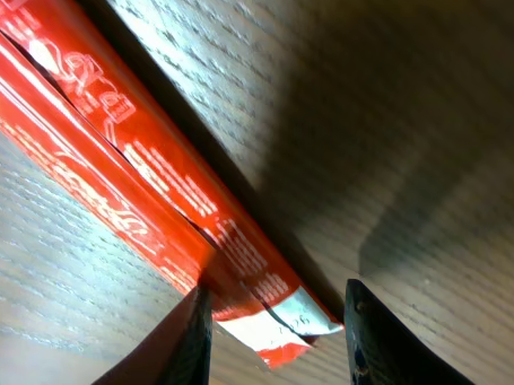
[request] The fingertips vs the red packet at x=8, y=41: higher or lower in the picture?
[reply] Lower.
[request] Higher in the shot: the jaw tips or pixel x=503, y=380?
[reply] The jaw tips.
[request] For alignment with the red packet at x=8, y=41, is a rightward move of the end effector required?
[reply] No.
